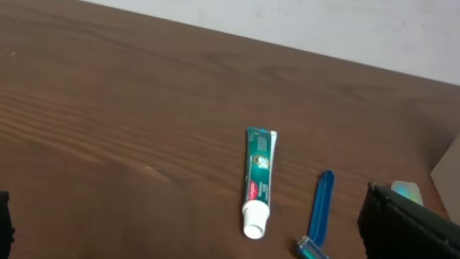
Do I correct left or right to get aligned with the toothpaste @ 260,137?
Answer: right
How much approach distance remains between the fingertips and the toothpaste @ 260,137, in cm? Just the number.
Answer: 23.7
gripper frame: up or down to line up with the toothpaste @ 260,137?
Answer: down
